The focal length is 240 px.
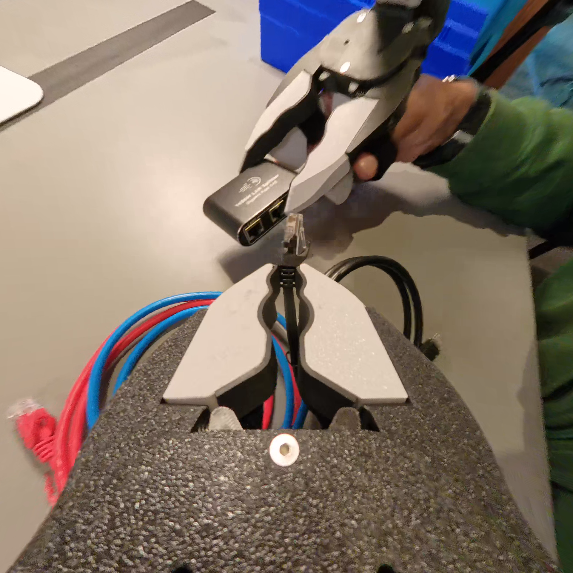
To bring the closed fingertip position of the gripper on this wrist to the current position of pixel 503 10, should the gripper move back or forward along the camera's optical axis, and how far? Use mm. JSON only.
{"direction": "forward", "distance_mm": 417}

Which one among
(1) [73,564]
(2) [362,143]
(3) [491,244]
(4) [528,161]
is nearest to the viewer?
(1) [73,564]

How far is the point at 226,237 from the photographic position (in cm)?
23.0

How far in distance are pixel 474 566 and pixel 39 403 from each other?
0.218 m

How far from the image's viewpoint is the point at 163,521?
41 millimetres

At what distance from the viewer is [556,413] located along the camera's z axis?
0.206 meters

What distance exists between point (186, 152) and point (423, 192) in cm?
29.6

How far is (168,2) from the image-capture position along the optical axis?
1.305 feet

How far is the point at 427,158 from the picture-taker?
0.253 m

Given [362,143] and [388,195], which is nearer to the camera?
[362,143]

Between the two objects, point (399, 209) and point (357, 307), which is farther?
point (399, 209)

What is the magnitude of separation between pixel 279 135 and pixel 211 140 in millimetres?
125

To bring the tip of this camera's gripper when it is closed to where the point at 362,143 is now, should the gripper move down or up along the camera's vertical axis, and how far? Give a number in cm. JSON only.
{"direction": "up", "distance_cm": 8.4}

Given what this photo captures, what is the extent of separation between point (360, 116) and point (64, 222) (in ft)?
0.822

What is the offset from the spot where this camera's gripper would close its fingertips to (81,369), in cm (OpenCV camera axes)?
(-13.9, 6.6, 2.1)

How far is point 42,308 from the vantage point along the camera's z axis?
6.90 inches

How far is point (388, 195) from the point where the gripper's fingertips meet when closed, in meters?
0.225

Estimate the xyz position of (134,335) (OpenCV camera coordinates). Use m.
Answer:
(-0.109, 0.035, 0.172)

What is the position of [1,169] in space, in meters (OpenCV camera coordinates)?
(-0.254, -0.104, 0.215)

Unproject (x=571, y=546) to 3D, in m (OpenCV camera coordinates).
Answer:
(0.196, 0.179, 0.166)

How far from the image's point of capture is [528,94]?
103.18 inches

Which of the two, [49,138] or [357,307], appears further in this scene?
[49,138]

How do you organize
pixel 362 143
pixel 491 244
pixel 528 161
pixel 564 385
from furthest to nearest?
pixel 491 244 → pixel 528 161 → pixel 564 385 → pixel 362 143

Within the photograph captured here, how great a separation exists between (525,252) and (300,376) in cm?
37.9

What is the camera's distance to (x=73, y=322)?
6.89 inches

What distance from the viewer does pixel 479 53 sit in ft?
2.118

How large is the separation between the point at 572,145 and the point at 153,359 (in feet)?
1.226
